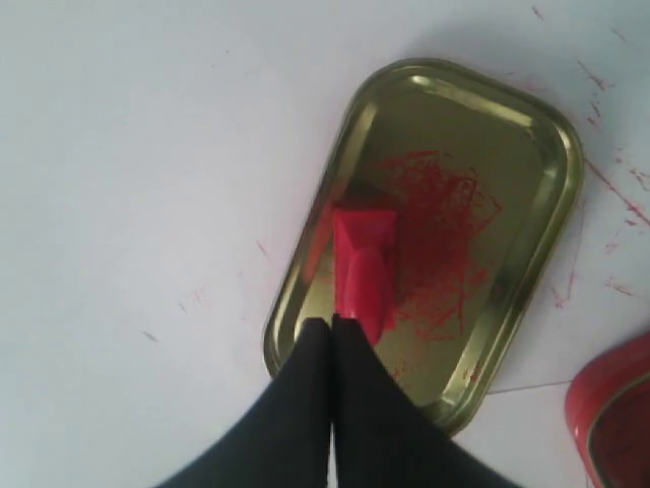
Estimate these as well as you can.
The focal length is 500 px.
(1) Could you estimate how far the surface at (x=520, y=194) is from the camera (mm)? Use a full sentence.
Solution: The camera is separated from the surface at (x=520, y=194) by 185 mm.
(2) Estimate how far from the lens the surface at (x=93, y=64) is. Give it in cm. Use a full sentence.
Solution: The distance between the lens and the surface at (x=93, y=64) is 18.6 cm.
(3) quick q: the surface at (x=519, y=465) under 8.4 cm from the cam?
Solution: no
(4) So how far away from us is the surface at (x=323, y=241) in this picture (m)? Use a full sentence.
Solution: Relative to the camera, the surface at (x=323, y=241) sits at a depth of 0.189 m.
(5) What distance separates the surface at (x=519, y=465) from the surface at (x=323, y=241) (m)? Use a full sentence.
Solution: The actual distance between the surface at (x=519, y=465) and the surface at (x=323, y=241) is close to 0.122 m.
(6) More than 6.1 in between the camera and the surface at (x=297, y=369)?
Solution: no
